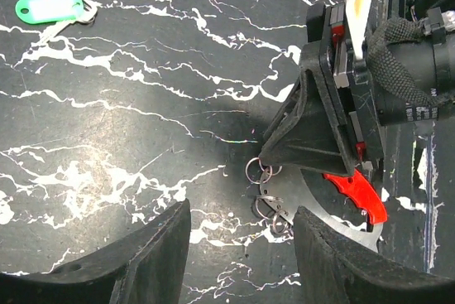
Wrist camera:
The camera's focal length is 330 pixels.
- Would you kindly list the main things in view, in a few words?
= Green tag, metal rings, black gripper device, red-orange lever, marbled surface
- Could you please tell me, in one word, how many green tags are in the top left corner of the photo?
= One
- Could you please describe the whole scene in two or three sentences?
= A dark surface with white, marble-like veins fills most of the view, with a green tag at the top left. On the right is a black mechanical device with a red-orange part and a strap, and some thin metal rings lie near its tip. Two dark gripper fingers reach in from the bottom edge.
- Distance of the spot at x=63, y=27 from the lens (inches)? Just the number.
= 10.2
